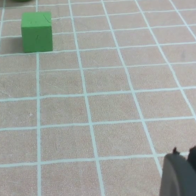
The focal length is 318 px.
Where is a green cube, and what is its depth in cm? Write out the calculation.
Location: (37, 31)
Edges: (35, 12), (37, 52)
Span in the image = sqrt((37 - 35)^2 + (52 - 12)^2) = 40 px
True span: about 4.6 cm
Distance from the camera = focal length * true span / span in the image = 318 * 4.6 / 40 = 36.6 cm
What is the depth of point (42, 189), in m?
0.25
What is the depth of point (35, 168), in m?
0.26
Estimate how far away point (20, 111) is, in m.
0.31
